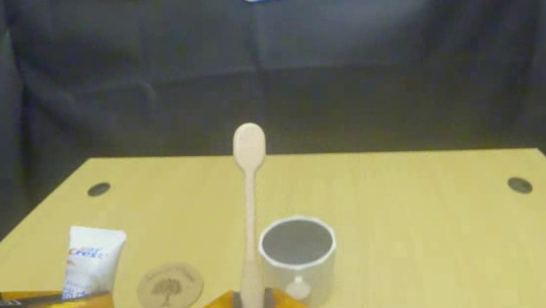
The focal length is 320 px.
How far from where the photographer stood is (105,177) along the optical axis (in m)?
0.666

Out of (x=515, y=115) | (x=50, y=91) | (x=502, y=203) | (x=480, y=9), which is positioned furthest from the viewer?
(x=50, y=91)

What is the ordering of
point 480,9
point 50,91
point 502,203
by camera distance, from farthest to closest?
1. point 50,91
2. point 480,9
3. point 502,203

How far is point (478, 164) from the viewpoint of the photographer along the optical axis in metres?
0.558

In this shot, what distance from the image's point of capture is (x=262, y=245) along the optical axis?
1.041 feet

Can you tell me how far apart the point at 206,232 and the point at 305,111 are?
0.388 m

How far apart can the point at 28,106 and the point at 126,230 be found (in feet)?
2.266

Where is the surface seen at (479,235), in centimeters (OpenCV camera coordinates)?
(30.9, 13.2, 38.3)

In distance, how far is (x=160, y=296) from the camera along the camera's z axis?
34.5 centimetres

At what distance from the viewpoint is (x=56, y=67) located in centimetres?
75.5

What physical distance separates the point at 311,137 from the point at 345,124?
0.087 m

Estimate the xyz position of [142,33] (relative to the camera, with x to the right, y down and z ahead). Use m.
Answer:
(-0.324, -0.351, 0.699)

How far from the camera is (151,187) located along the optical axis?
609 millimetres

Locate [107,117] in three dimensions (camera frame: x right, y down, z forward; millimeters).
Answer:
(-481, -124, 833)

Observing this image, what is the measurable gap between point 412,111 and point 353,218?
1.107 ft

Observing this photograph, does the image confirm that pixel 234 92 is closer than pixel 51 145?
Yes

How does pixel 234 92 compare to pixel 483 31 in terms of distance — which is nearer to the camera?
pixel 483 31

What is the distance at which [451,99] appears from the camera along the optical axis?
24.04 inches

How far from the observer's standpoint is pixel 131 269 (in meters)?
0.394

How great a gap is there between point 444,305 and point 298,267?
0.648 ft

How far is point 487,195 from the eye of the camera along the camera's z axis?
1.517ft

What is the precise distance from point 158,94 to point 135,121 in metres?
0.127
